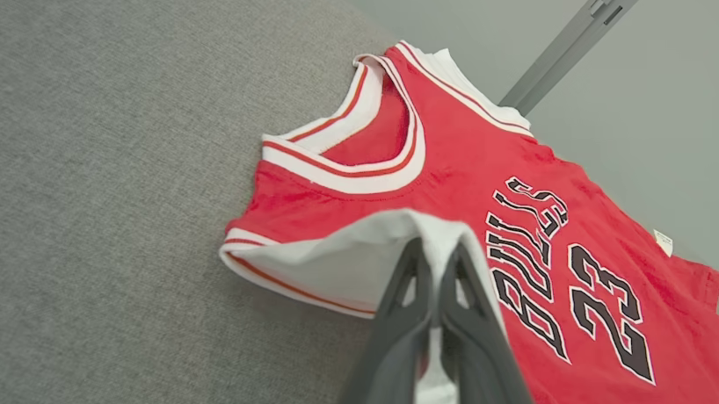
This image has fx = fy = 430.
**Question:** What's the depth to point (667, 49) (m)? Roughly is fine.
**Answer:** 0.66 metres

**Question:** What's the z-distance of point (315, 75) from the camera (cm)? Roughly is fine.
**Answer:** 29 centimetres

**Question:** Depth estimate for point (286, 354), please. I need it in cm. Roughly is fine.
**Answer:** 17 centimetres

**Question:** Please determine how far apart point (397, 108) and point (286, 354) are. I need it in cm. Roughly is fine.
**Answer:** 19 centimetres

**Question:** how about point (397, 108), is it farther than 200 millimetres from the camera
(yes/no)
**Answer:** yes

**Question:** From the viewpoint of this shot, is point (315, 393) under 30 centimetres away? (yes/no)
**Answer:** yes

